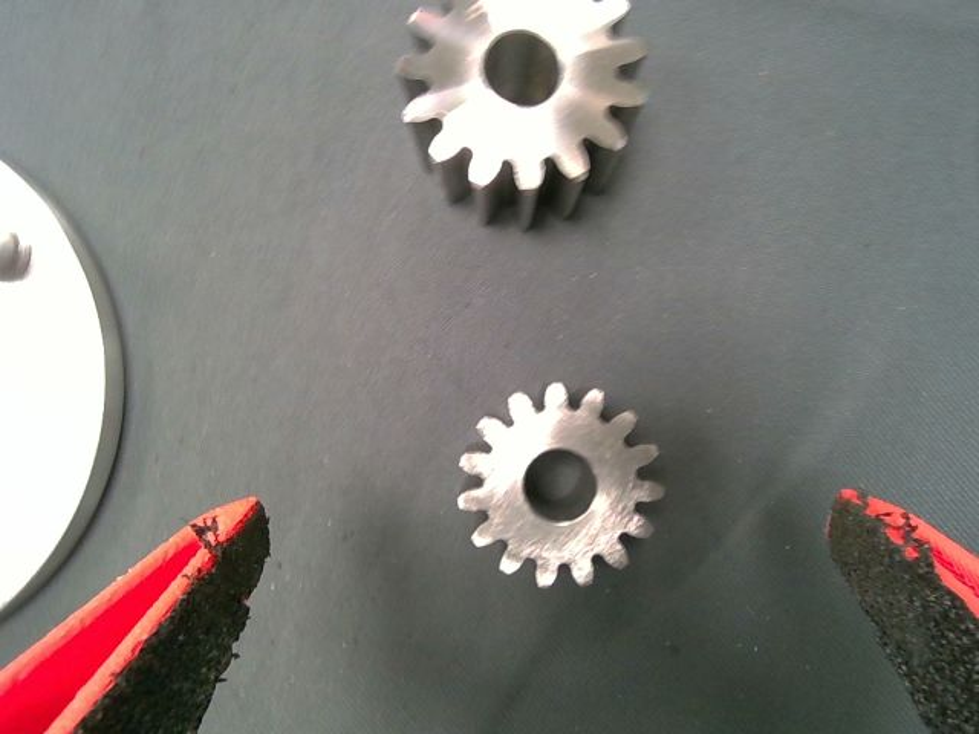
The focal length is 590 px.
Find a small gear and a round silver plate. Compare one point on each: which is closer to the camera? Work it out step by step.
Small gear: pixel (562, 427), depth ≈ 11.7 cm
Round silver plate: pixel (58, 332), depth ≈ 14.2 cm
Comparison: 11.7 < 14.2
Closer: small gear
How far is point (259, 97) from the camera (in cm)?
13.7
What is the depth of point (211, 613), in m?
0.078
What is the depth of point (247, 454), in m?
0.136
